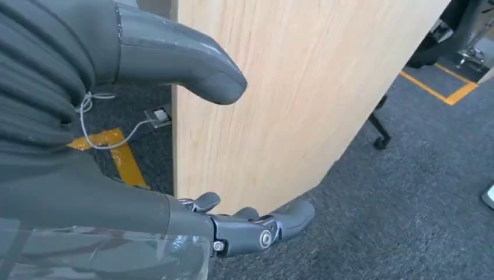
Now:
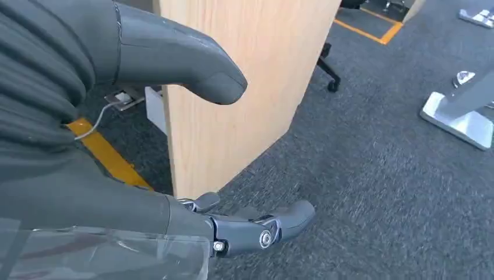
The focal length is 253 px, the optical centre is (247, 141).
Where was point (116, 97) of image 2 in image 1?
[155, 113]
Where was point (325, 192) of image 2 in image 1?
[345, 269]
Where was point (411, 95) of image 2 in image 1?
[474, 170]
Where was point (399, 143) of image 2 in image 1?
[450, 227]
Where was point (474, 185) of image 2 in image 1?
out of view
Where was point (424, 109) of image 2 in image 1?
[489, 193]
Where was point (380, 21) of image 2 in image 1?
[450, 78]
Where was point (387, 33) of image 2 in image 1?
[456, 93]
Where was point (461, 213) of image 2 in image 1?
out of view
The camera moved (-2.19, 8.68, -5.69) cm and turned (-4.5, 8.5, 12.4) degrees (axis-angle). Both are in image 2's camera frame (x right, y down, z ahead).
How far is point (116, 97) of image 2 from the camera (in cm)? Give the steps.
Match in image 1: (155, 113)
Lens distortion: small
With the camera's turn undone = (155, 113) rotated by (4.5, -8.5, -12.4) degrees = (102, 117)
Parallax in y = 117 − 97 = 20 px
Pixels from centre = 117 − 141 = -24 px
Depth = (focal length × move down − pixels from centre × move ahead) ÷ parallax = (253 × 8.68 − (-24) × (-5.69)) ÷ 20 = (2196.04 − 136.56) ÷ 20 = 2059.48 ÷ 20 = 103.0 cm
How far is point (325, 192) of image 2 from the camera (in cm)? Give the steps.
Match in image 1: (345, 269)
Lens distortion: small
With the camera's turn undone = (345, 269) rotated by (4.5, -8.5, -12.4) degrees = (323, 222)
Parallax in y = 222 − 192 = 30 px
Pixels from centre = 222 − 141 = 81 px
Depth = (focal length × move down − pixels from centre × move ahead) ÷ parallax = (253 × 8.68 − 81 × (-5.69)) ÷ 30 = (2196.04 − (-460.89)) ÷ 30 = 2656.93 ÷ 30 = 88.6 cm
